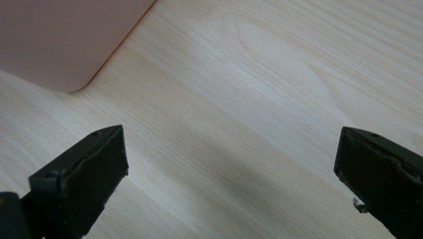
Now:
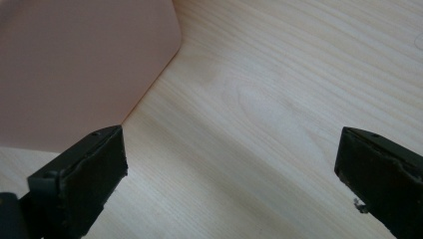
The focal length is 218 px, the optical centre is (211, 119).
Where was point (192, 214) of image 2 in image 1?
[188, 154]
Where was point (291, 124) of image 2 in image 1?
[294, 59]
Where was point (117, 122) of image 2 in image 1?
[101, 57]
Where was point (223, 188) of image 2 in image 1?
[223, 126]
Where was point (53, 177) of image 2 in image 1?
on the gripper
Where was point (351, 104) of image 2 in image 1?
[356, 38]
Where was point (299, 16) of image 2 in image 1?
out of view
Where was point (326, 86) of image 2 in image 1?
[330, 20]
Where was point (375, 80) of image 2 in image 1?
[381, 14]
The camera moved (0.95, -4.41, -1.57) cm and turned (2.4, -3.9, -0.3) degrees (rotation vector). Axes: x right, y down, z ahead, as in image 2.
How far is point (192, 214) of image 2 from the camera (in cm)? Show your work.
Same point in image 1: (188, 154)
Lens distortion: small
With the camera's turn undone = (188, 154) rotated by (-2.4, 3.9, 0.3) degrees = (203, 163)
Parallax in y = 163 - 214 = -51 px
Pixels from centre = 163 - 119 = 44 px
Depth = (focal length * move down - pixels from centre * move ahead) / parallax = (218 * (-4.41) - 44 * (-1.57)) / (-51) = (-961.38 - (-69.08)) / (-51) = -892.3 / (-51) = 17.5 cm
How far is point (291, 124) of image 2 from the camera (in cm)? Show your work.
Same point in image 1: (294, 59)
Lens distortion: small
With the camera's turn undone = (294, 59) rotated by (-2.4, 3.9, 0.3) degrees = (311, 68)
Parallax in y = 68 - 124 = -56 px
Pixels from centre = 68 - 119 = -51 px
Depth = (focal length * move down - pixels from centre * move ahead) / parallax = (218 * (-4.41) - (-51) * (-1.57)) / (-56) = (-961.38 - 80.07) / (-56) = -1041.45 / (-56) = 18.6 cm
